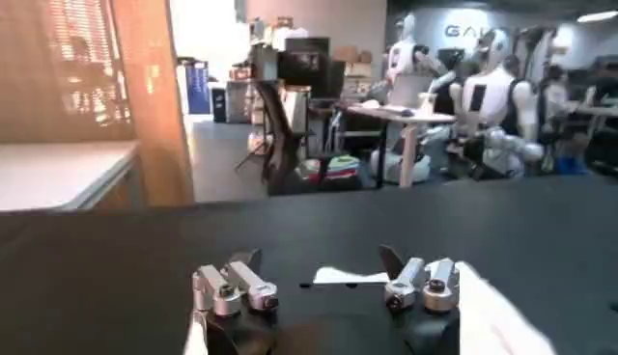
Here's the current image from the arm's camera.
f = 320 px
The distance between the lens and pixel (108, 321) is 30.5 cm.
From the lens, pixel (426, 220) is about 52.5 cm away.
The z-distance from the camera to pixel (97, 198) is 71.6 cm.
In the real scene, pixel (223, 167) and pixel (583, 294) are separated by 346.2 cm, point to point.
